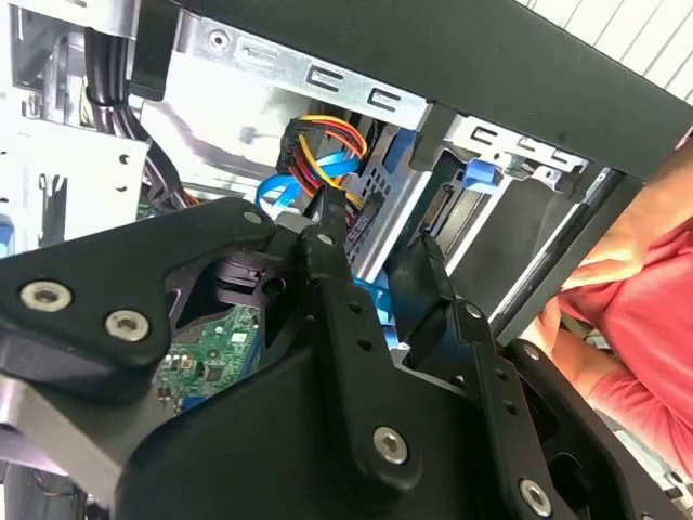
Operator: Which is nearer to the camera, would you say: the spot at pixel (x=682, y=313) or the spot at pixel (x=366, y=352)? Tell me briefly.
Robot: The spot at pixel (x=366, y=352), it seems.
Operator: Which is nearer to the camera, would you say: the spot at pixel (x=657, y=138) or the spot at pixel (x=436, y=482)? Tell me briefly.
Robot: The spot at pixel (x=436, y=482), it seems.
Operator: Which is nearer to the camera, would you say: the spot at pixel (x=377, y=353) or the spot at pixel (x=360, y=255)? Tell me briefly.
Robot: The spot at pixel (x=377, y=353), it seems.
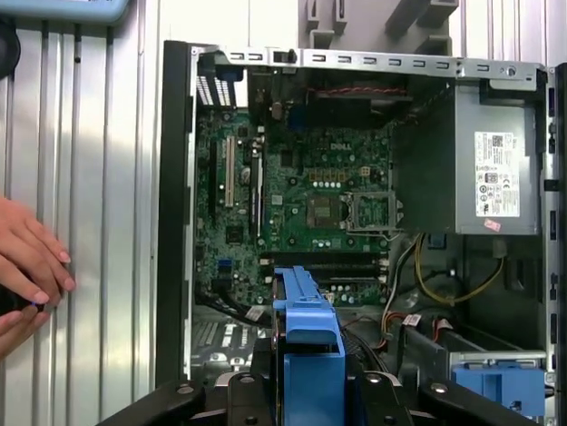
Operator: Which is nearer to the camera, would you say: the spot at pixel (x=315, y=349) or the spot at pixel (x=29, y=373)? Tell me briefly.
Robot: The spot at pixel (x=315, y=349), it seems.
Operator: Which is nearer to the camera, would you say: the spot at pixel (x=191, y=392) or the spot at pixel (x=59, y=221)? Tell me briefly.
Robot: The spot at pixel (x=191, y=392), it seems.
Operator: Which is nearer to the camera, would you say: the spot at pixel (x=483, y=195) or the spot at pixel (x=536, y=56)? Tell me briefly.
Robot: The spot at pixel (x=483, y=195), it seems.
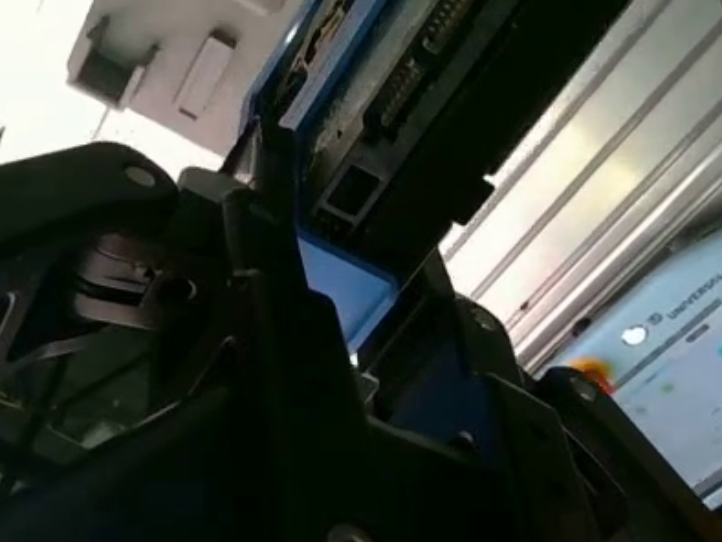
Operator: Which is nearer to the camera, would you say: the spot at pixel (x=330, y=213) or the spot at pixel (x=689, y=123)? Tell me briefly.
Robot: The spot at pixel (x=330, y=213), it seems.
Operator: Which is nearer to the camera, would you say: the spot at pixel (x=686, y=325) or the spot at pixel (x=140, y=32)? Tell me briefly.
Robot: The spot at pixel (x=140, y=32), it seems.
Operator: Which is nearer to the camera, would you say: the spot at pixel (x=314, y=118) or the spot at pixel (x=488, y=372)? Tell me briefly.
Robot: The spot at pixel (x=488, y=372), it seems.
